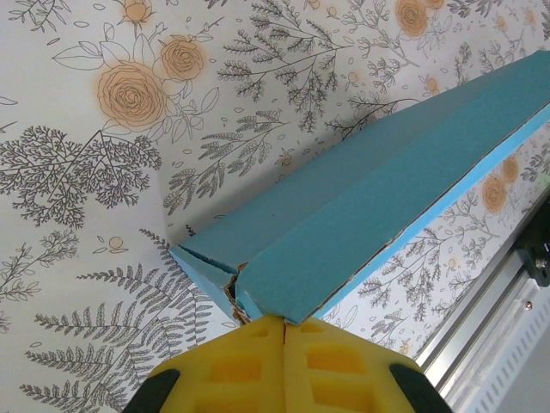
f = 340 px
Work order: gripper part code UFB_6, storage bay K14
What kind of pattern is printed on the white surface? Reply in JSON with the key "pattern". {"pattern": "flowers and leafy branches"}
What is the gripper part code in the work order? UFB_6
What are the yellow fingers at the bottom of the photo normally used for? Gripping and picking up objects
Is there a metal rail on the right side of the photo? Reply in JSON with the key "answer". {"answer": "yes"}
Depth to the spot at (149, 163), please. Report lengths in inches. 8.3 in.
